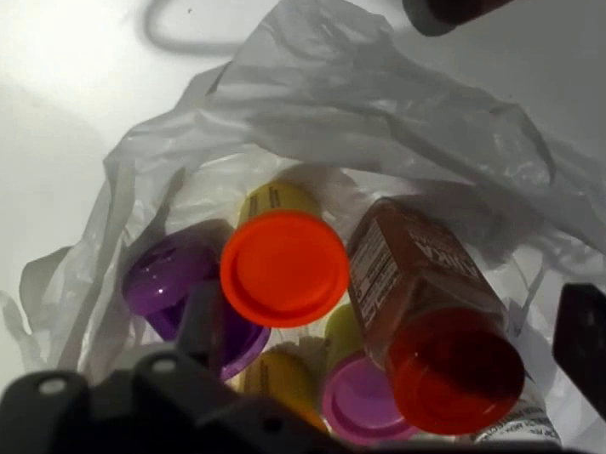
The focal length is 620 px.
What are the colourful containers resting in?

A white plastic bag

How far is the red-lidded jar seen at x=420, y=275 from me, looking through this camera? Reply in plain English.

Roughly 9.1 inches.

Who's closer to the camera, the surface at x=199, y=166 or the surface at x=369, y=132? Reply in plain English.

It looks like the surface at x=369, y=132 is nearer.

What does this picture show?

A close view from above of a white plastic bag holding several colourful-lidded containers and a purple item, with dark gripper parts at the edges.

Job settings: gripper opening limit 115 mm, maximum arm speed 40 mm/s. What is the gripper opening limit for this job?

115 mm

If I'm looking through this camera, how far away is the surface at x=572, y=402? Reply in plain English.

I'd estimate 12.4 inches.

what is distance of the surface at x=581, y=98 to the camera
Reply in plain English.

Around 11.1 inches.

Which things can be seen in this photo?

A plastic bag, small tubs with orange and pink-purple lids, a brown bottle with a red cap, a purple item and black gripper parts.

